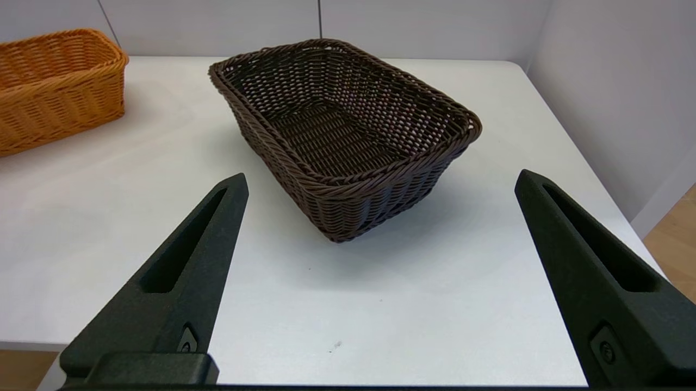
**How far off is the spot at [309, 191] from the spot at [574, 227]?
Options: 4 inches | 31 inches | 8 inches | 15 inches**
8 inches

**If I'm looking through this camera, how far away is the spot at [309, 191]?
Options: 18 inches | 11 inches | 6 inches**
11 inches

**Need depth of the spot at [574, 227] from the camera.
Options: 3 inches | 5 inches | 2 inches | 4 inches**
4 inches

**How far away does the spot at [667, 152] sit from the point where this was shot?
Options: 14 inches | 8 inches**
14 inches

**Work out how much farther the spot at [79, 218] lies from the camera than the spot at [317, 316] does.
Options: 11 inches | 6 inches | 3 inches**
3 inches

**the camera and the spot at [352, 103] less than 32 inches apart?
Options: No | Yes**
Yes

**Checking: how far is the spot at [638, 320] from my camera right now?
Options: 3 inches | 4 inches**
3 inches

